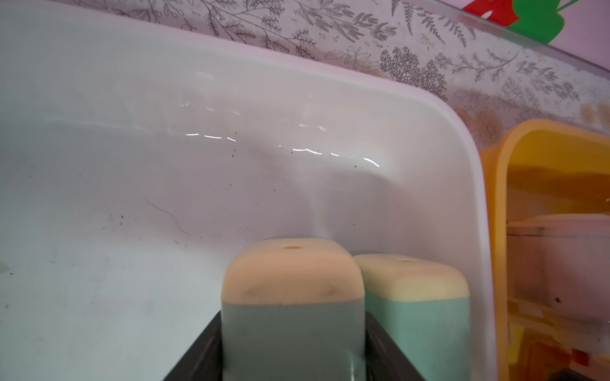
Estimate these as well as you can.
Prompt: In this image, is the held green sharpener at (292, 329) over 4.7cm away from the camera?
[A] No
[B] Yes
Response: B

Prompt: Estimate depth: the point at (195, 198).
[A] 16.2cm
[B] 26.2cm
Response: A

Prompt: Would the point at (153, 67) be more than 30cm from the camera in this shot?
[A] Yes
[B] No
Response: B

